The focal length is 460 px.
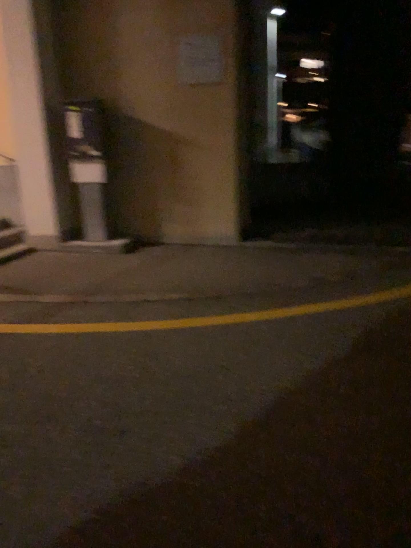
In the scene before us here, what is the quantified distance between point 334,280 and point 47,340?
8.86 feet

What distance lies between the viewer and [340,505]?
185cm

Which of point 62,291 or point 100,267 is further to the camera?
point 100,267

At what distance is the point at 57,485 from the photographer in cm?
196

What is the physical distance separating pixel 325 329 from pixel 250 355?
28.5 inches

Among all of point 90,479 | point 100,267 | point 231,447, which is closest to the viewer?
point 90,479

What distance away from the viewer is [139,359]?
3.03 m

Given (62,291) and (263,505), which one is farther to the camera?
(62,291)

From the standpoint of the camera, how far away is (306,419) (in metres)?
2.40

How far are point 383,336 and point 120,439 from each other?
2069mm

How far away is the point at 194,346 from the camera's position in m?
3.20

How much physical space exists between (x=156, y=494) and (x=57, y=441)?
62 cm

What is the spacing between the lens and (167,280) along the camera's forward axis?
451cm

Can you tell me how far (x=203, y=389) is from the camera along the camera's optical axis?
2672 mm

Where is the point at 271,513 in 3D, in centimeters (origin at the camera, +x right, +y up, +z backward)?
(27, -98, -182)

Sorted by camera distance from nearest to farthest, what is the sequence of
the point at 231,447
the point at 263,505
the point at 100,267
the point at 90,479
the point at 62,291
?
the point at 263,505 < the point at 90,479 < the point at 231,447 < the point at 62,291 < the point at 100,267

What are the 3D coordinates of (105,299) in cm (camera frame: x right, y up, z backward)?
(-88, -28, -403)

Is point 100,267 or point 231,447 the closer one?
point 231,447

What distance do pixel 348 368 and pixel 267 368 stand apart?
0.52m

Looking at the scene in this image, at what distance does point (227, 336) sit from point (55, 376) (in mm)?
1229

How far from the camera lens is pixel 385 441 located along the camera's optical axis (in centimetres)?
223

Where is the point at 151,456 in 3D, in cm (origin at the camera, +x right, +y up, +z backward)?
(-25, -88, -213)

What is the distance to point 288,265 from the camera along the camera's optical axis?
492 cm
